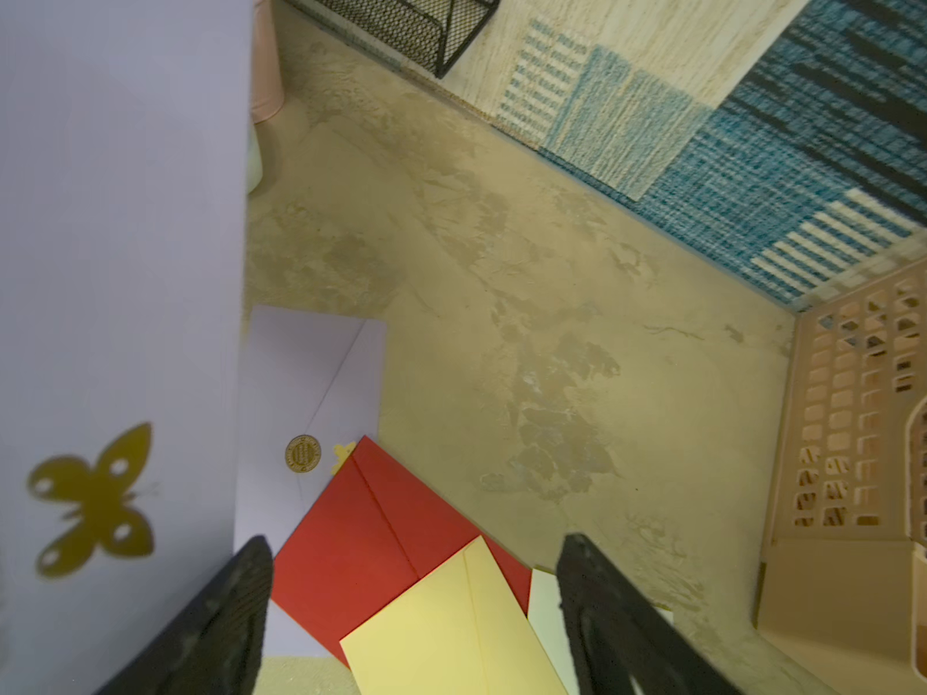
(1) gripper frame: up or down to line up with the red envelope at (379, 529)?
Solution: down
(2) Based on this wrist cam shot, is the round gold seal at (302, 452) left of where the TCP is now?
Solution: yes
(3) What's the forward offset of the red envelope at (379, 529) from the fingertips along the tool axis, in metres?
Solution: 0.128 m
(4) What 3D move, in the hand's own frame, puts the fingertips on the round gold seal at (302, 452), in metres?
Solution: 0.085 m left; 0.105 m down; 0.158 m forward
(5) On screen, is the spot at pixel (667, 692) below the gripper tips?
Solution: yes
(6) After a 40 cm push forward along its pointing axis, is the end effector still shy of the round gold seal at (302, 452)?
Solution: no
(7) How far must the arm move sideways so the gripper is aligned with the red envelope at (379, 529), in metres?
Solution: 0.028 m left
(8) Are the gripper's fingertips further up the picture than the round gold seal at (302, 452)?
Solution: no
